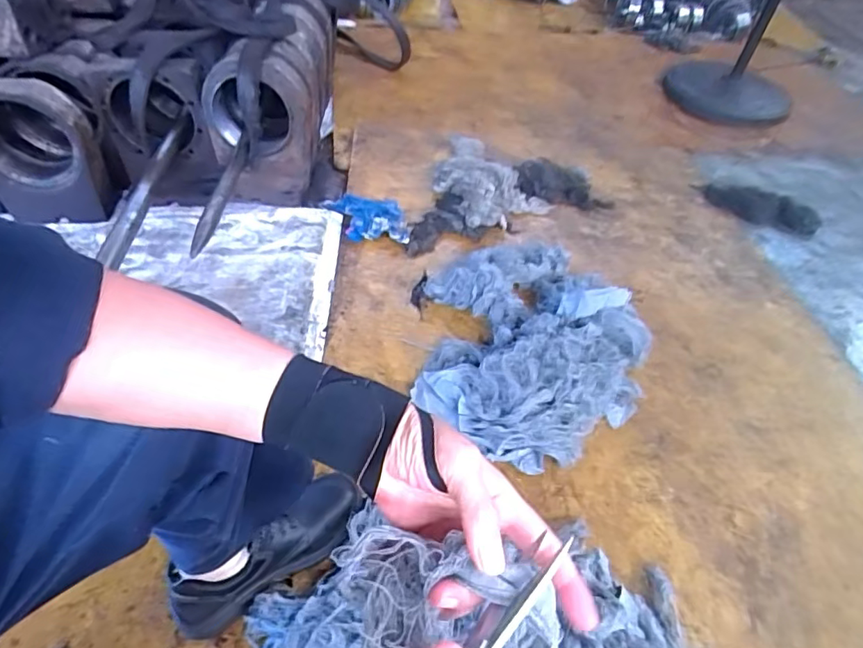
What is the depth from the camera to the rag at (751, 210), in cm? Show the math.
Opposite edges: (697, 188), (821, 224)
True span across the line of sight: about 32.8 cm
Span in pixels = sqrt((821 - 697)^2 + (224 - 188)^2) = 129 px
Focal length: about 530 px
Depth = focal length * true span / span in pixels = 530 * 32.8 / 129 = 134.8 cm
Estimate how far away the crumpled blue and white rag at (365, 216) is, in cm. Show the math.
Opposite edges: (322, 206), (405, 219)
True span across the line of sight: about 19.7 cm
Span in pixels = sqrt((405 - 322)^2 + (219 - 206)^2) = 84 px
Depth = focal length * true span / span in pixels = 530 * 19.7 / 84 = 124.3 cm
